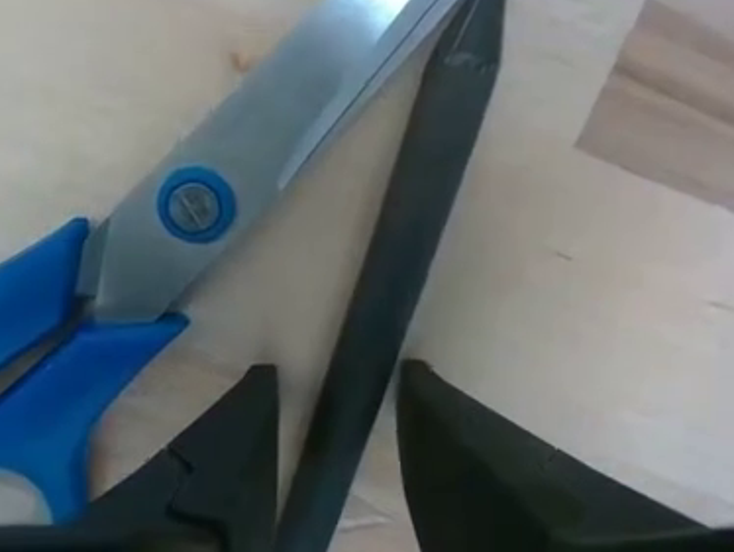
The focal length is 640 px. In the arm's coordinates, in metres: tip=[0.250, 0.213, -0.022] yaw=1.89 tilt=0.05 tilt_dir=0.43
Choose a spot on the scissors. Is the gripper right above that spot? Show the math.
Scissors: pixel (85, 293)
Going straight down, the gripper lands at: (336, 394)
Gap right in the picture ≈ -0.038 m
Gap up in the picture ≈ 0.023 m
Picture right, in the arm's axes = (cos(yaw), sin(yaw)) = (cos(1.89), sin(1.89)) = (-0.314, 0.949)
Picture up, in the arm's axes = (-sin(yaw), cos(yaw)) = (-0.949, -0.314)
Move = gap right * picture right + gap up * picture up = -0.038 * (-0.314, 0.949) + 0.023 * (-0.949, -0.314) = (-0.010, -0.043) m
Goal = tip + move = (0.250, 0.213) + (-0.010, -0.043) = (0.240, 0.170) m
Length of the move = sqrt((-0.010)^2 + (-0.043)^2) = 0.044 m
Lined up (within 0.02 m)? 0.044 >= 0.02, so no
